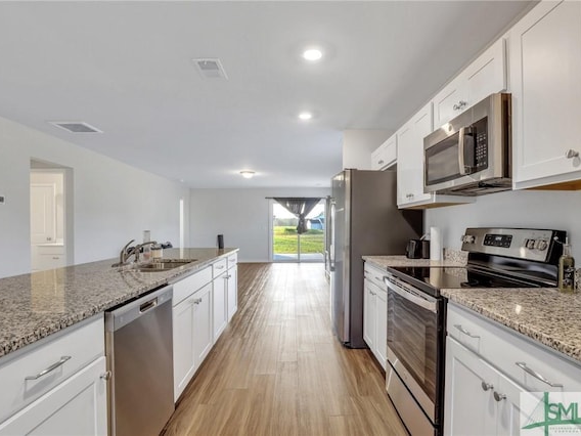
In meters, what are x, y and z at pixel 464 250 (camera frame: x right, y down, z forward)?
(1.28, 0.23, 2.22)

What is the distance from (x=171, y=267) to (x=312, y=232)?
743 centimetres

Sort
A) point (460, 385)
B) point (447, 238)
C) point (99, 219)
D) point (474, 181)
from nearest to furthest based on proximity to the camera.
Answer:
point (460, 385) < point (474, 181) < point (447, 238) < point (99, 219)

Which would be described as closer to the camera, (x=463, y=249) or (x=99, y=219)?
(x=463, y=249)

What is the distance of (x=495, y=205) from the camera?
6.66 feet

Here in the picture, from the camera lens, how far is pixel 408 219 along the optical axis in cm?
304

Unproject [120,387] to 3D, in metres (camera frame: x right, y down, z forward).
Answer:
(-0.72, 0.72, 1.33)

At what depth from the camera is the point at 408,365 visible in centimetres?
179

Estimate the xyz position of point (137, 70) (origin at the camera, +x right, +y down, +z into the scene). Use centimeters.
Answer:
(-114, -111, 234)

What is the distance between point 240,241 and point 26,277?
8.11 meters

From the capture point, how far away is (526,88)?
1.31m

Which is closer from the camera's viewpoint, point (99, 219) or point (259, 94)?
point (259, 94)

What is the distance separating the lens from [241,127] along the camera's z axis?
12.1ft

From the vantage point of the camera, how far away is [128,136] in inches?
164

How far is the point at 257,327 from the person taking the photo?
362 cm

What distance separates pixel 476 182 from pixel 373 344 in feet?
5.34

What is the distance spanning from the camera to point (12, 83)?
2.60 m

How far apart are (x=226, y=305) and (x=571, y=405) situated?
3006 mm

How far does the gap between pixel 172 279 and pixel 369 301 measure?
5.62 ft

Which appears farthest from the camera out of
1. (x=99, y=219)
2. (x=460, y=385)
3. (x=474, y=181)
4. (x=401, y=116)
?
(x=99, y=219)

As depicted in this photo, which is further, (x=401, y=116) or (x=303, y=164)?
(x=303, y=164)

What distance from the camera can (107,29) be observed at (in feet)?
6.09

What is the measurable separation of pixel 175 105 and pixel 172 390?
2.46 meters
